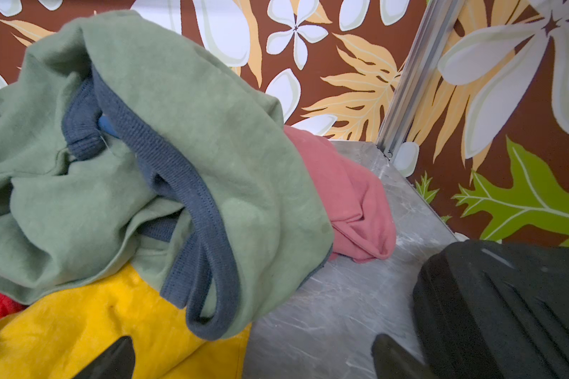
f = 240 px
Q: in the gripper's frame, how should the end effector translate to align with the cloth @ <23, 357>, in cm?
11.2 left, then 2.6 down
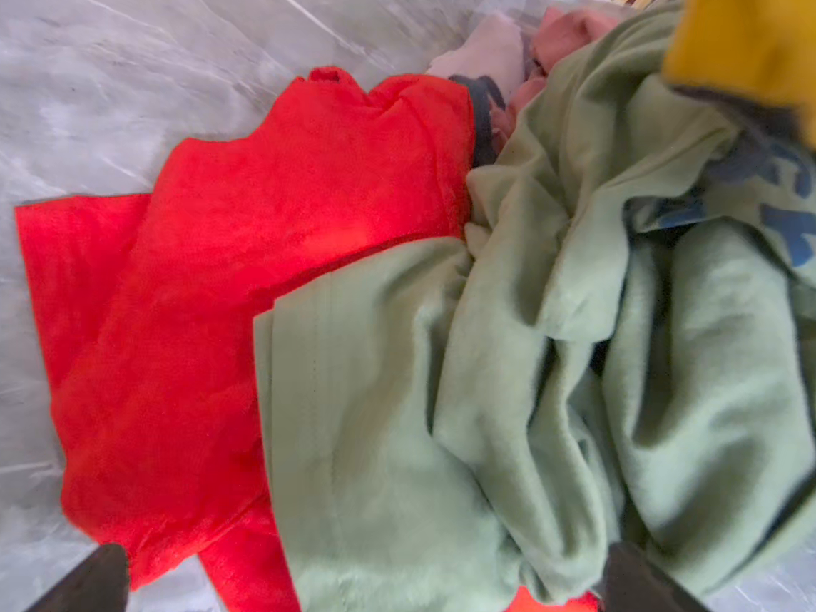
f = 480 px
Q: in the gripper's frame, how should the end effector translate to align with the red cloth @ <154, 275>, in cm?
8.3 left, then 0.9 up
